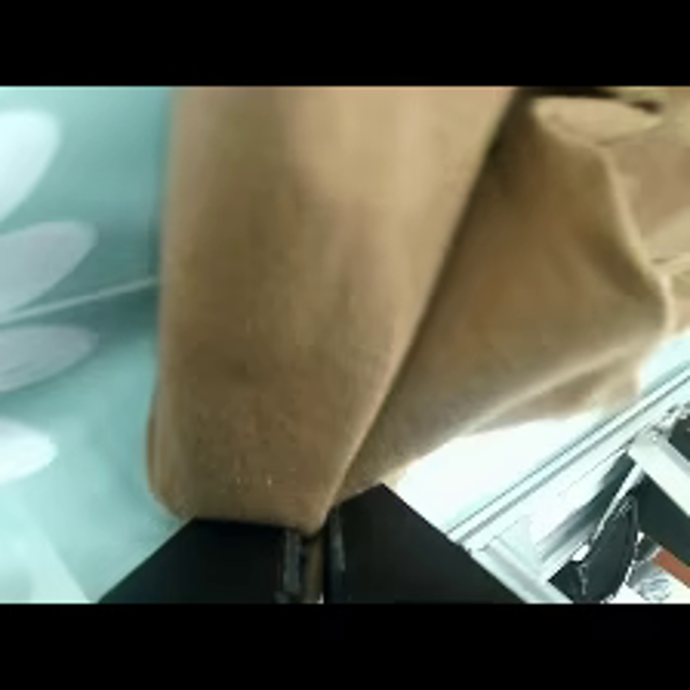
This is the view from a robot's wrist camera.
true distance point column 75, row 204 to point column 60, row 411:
4.4 cm.
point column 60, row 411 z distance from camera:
14.6 cm.
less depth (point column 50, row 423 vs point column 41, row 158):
Point column 41, row 158.
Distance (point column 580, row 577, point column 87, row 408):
58.0 cm.
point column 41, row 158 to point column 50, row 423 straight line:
5.5 cm.
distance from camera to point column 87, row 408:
15.0 cm.
